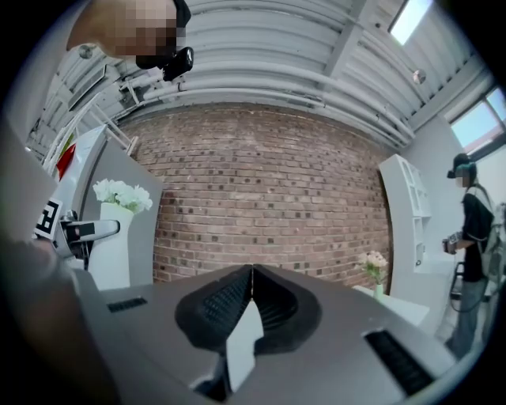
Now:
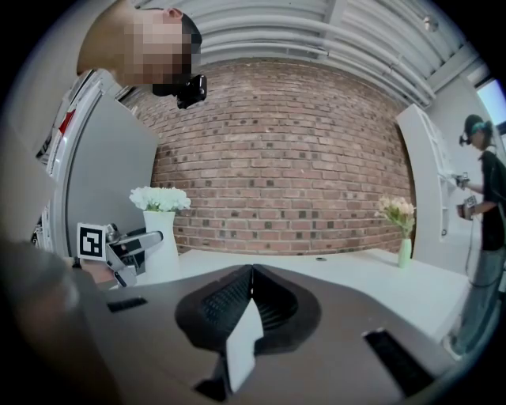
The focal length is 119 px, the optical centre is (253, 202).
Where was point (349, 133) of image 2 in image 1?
[337, 189]
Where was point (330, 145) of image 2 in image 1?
[320, 203]
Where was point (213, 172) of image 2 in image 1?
[219, 228]
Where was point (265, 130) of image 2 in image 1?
[267, 191]
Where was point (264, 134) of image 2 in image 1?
[266, 194]
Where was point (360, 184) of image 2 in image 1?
[344, 235]
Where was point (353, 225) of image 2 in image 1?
[338, 270]
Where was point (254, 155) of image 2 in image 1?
[258, 215]
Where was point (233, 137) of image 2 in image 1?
[238, 195]
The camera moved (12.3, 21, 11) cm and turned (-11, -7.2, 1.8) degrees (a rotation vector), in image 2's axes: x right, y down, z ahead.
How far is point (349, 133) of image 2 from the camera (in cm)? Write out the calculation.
Match in image 1: (337, 189)
Lens distortion: too large to triangulate
Depth ≈ 65.7 cm
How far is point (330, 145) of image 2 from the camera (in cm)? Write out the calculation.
Match in image 1: (320, 203)
Lens distortion: too large to triangulate
Depth ≈ 65.9 cm
